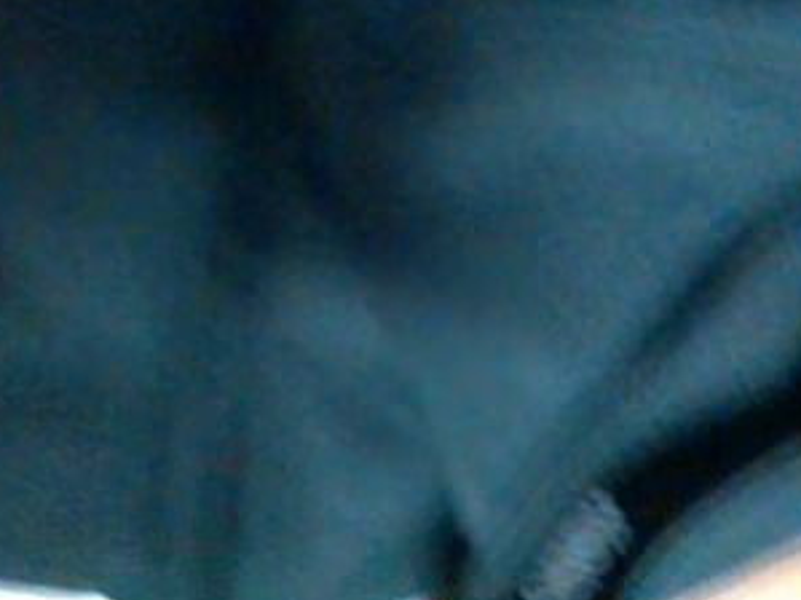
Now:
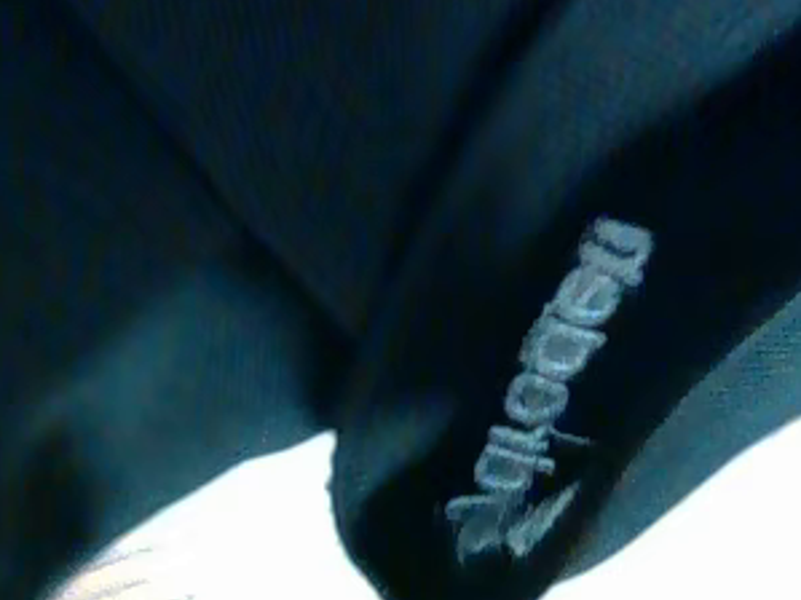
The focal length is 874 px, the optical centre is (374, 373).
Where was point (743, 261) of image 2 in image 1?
[662, 526]
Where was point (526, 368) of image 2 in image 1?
[540, 579]
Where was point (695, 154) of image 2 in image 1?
[639, 464]
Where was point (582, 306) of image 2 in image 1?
[575, 545]
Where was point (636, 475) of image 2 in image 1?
out of view
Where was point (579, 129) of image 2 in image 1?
[586, 447]
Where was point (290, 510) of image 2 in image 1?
out of view
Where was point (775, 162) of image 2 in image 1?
[680, 473]
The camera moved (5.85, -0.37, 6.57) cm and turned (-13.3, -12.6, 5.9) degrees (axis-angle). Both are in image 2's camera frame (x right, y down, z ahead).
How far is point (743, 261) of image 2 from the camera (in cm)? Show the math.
In image 1: (662, 526)
Lens distortion: small
With the camera's turn undone = (662, 526) rotated by (13.3, 12.6, -5.9) degrees = (897, 282)
Shift in x = 897 - 743 = 154 px
Pixels from centre = 897 - 374 = 523 px
Depth = (focal length * move right - pixels from centre * move ahead) / shift = (874 * 5.85 - 523 * 6.57) / 154 = (5112.9 - 3436.11) / 154 = 1676.79 / 154 = 10.9 cm
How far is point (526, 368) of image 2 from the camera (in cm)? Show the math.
In image 1: (540, 579)
Lens distortion: small
With the camera's turn undone = (540, 579) rotated by (13.3, 12.6, -5.9) degrees = (756, 350)
Shift in x = 756 - 526 = 230 px
Pixels from centre = 756 - 374 = 382 px
Depth = (focal length * move right - pixels from centre * move ahead) / shift = (874 * 5.85 - 382 * 6.57) / 230 = (5112.9 - 2509.74) / 230 = 2603.16 / 230 = 11.3 cm
